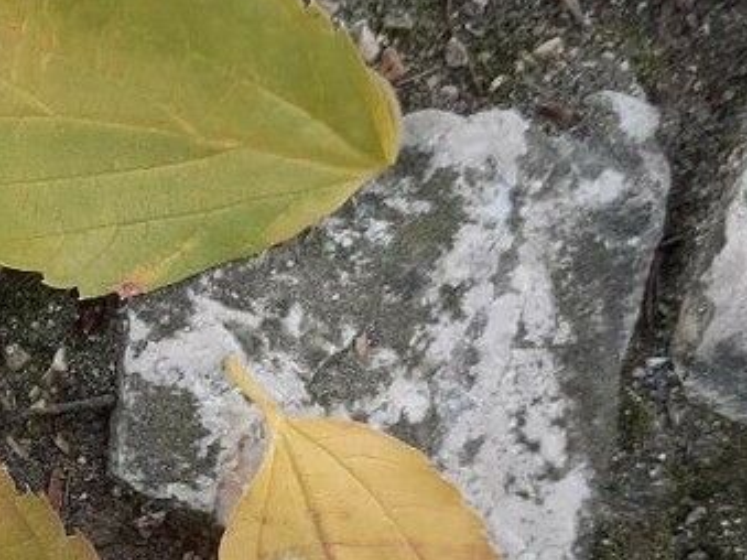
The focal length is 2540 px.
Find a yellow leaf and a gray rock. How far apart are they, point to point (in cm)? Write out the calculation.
Yellow leaf: at (7, 104), depth ≈ 27.1 cm
Gray rock: at (430, 331), depth ≈ 28.3 cm
Difference in the image plane ≈ 5.2 cm
Depth difference = 28.3 - 27.1 = 1.2 cm
Straight-line distance = √(difference in the image plane² + depth difference²) = √(5.2² + 1.2²) = 5.3 cm
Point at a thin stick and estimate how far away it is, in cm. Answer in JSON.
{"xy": [40, 413], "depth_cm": 28.7}
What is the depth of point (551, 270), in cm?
28.4
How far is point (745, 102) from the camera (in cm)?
28.6
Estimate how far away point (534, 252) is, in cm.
28.4
